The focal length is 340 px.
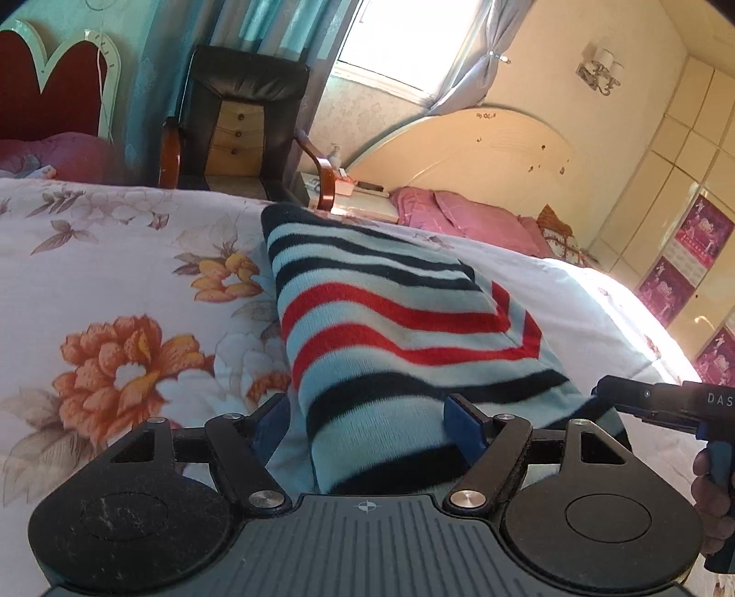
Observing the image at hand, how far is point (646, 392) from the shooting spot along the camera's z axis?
0.209m

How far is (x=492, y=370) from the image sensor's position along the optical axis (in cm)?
20.9

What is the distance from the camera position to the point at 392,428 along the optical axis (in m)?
0.144

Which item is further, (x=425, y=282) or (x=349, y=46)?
(x=349, y=46)

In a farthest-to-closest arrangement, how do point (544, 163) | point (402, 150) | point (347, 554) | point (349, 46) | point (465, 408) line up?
point (544, 163) > point (402, 150) > point (349, 46) > point (465, 408) > point (347, 554)

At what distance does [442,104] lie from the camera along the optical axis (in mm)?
1358

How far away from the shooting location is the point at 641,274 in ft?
6.944

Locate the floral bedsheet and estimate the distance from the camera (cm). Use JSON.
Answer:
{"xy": [115, 276], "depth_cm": 20.6}

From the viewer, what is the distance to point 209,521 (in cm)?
5.1

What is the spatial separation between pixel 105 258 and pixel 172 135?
863 millimetres

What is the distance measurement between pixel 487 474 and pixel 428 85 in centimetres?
172.6

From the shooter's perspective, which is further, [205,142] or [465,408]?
[205,142]

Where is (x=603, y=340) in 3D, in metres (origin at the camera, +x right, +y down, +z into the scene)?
(0.380, 0.037, 0.466)

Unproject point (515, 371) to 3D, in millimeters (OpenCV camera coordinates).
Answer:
(97, 35, 213)

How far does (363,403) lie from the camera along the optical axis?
0.497 ft

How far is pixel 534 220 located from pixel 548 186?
0.838 feet

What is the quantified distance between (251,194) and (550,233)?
1.855m

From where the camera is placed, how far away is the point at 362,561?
0.157ft
